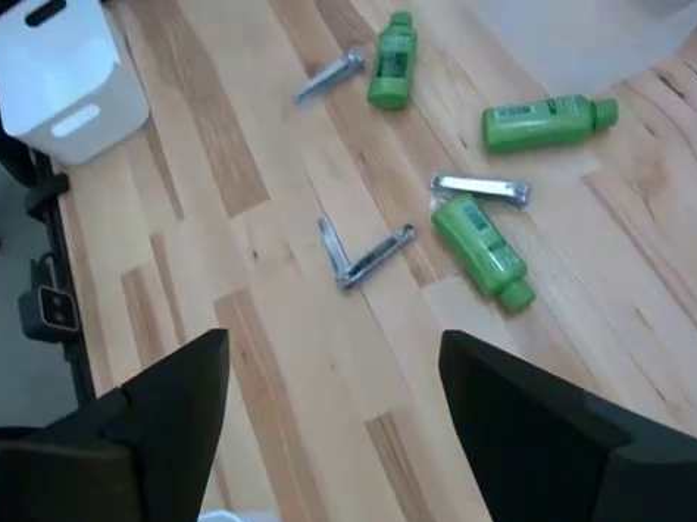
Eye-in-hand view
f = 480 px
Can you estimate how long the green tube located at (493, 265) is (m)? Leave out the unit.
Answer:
0.100
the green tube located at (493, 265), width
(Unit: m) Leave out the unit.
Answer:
0.036
